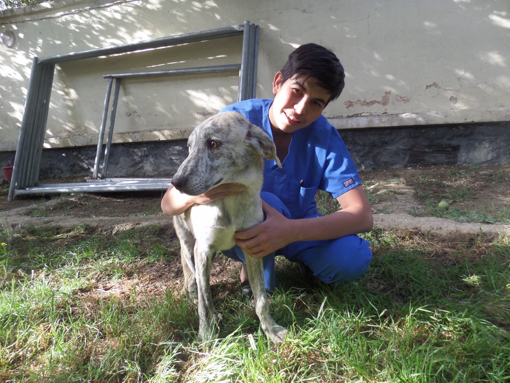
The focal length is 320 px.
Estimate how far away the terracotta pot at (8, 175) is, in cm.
606.2
